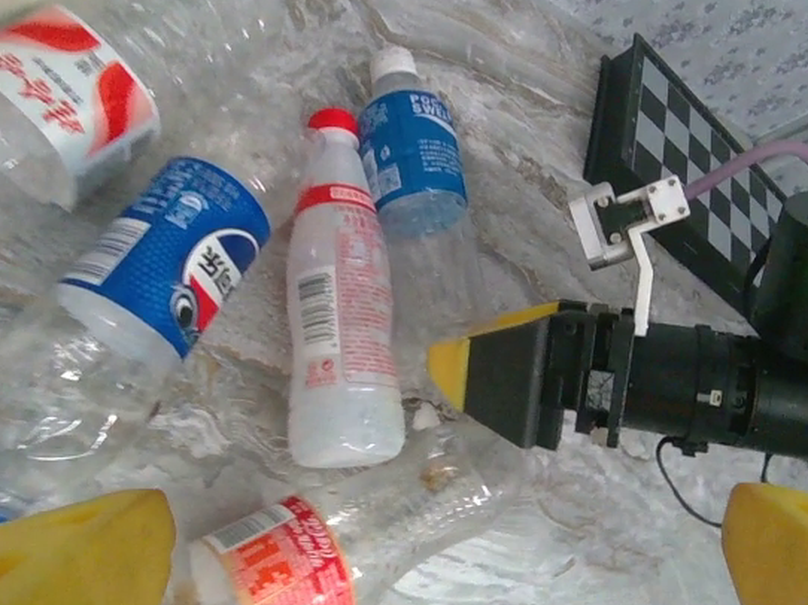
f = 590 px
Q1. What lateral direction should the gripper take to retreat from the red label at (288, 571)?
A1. right

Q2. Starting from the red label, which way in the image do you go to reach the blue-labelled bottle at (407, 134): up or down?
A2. up

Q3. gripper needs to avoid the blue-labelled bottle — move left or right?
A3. right

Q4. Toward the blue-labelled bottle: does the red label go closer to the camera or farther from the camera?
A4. farther

